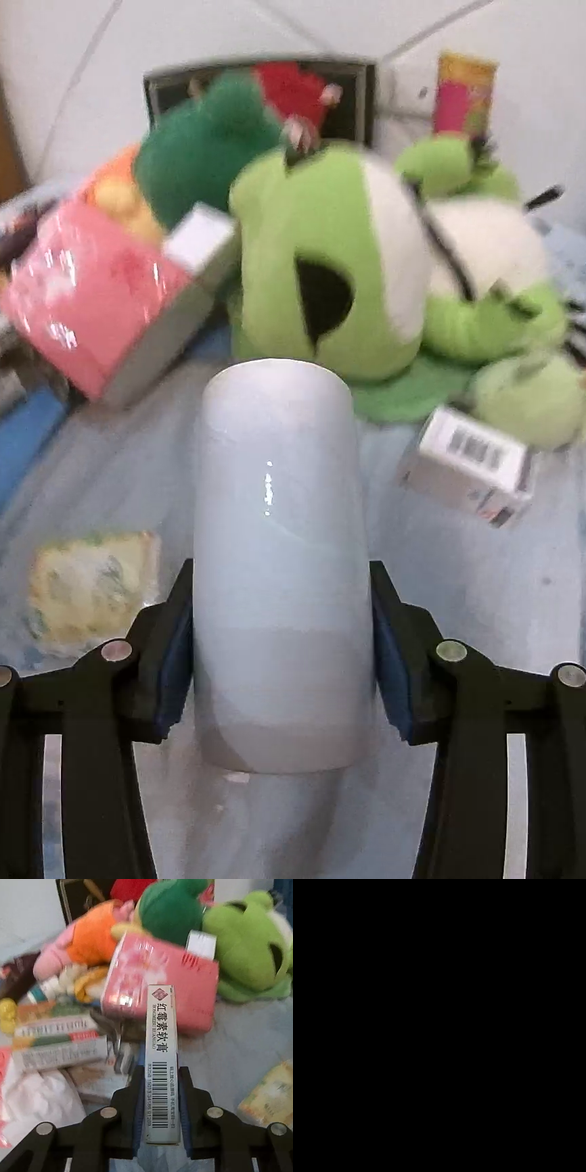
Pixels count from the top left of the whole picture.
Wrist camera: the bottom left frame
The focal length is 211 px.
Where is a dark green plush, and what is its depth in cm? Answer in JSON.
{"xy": [174, 904], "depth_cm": 23.3}
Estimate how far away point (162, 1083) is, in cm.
10.6
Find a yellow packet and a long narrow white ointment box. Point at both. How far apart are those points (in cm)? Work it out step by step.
Yellow packet: at (276, 1092), depth ≈ 16.9 cm
Long narrow white ointment box: at (161, 1058), depth ≈ 11.3 cm
Gap in the image plane ≈ 12.1 cm
Depth gap = 16.9 − 11.3 = 5.6 cm
Straight-line distance = √(gap in the image plane² + depth gap²) = √(12.1² + 5.6²) = 13.3 cm
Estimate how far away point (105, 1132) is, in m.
0.07
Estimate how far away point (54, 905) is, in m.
0.54
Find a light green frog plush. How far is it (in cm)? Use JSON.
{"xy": [249, 955], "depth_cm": 23.0}
